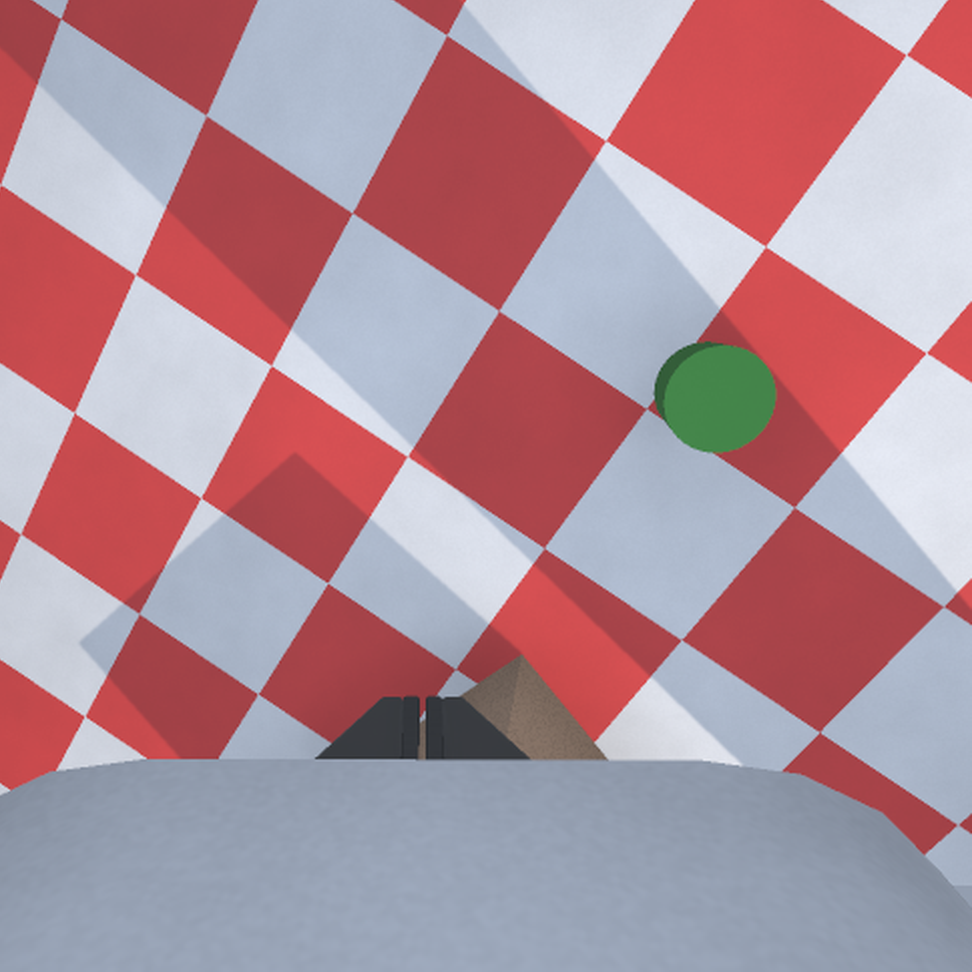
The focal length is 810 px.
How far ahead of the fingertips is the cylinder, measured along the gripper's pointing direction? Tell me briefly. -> Approximately 12.3 centimeters.
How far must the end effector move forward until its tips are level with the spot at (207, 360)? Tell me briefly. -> About 18.7 centimeters along the axis.
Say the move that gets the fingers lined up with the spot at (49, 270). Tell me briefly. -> 13.1 centimeters left and 5.9 centimeters up, roughly.
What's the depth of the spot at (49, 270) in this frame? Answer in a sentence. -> The spot at (49, 270) sits about 28.3 centimeters away.
